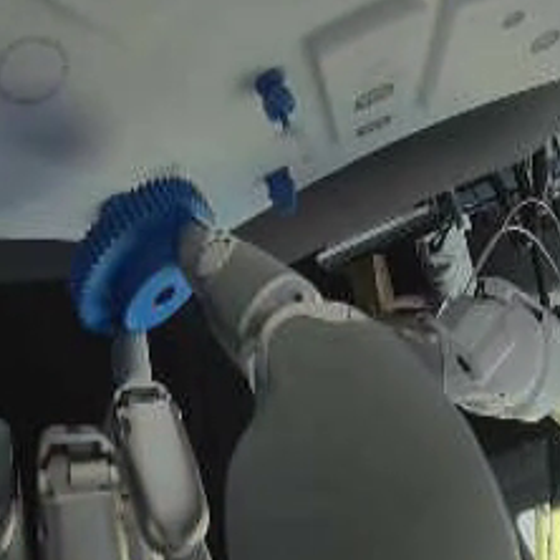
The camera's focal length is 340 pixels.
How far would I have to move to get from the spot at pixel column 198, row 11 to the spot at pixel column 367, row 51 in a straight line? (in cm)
8.0 cm.
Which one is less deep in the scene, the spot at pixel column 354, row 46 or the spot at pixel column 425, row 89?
The spot at pixel column 354, row 46.
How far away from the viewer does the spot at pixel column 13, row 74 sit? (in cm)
7.9 cm.
